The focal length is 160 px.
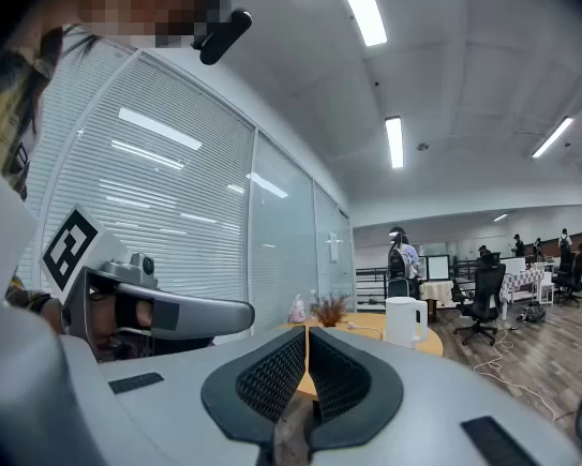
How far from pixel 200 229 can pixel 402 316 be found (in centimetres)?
108.9

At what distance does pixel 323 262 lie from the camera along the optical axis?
2162mm

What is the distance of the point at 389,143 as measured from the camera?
6.492 ft

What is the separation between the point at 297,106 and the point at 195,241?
2532 millimetres

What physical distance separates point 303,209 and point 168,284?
1534mm

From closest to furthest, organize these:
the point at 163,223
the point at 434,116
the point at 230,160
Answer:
the point at 163,223 → the point at 230,160 → the point at 434,116

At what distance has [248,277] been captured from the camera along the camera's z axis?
3.495ft

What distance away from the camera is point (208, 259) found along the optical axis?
886 millimetres

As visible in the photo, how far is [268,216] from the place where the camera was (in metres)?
1.363

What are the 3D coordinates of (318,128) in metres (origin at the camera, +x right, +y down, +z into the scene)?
(0.481, -1.976, 2.744)

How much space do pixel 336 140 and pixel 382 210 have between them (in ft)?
6.608

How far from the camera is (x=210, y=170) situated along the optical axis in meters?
0.974

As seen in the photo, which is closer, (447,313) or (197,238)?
(197,238)

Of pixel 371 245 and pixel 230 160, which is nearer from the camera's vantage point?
pixel 230 160

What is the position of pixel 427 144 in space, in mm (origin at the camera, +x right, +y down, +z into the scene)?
(1981, -1391, 1791)

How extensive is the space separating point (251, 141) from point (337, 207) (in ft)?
7.161

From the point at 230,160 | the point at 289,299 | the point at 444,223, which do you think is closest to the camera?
the point at 230,160

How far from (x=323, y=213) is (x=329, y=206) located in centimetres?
39.5

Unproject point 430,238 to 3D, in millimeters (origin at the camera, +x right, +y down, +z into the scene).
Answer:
(5061, 108, 4685)

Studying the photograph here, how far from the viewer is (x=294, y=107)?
7.018 feet

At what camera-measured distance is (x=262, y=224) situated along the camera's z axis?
1.282 meters

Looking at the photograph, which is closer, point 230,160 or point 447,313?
point 230,160

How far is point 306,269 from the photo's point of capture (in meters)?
1.752
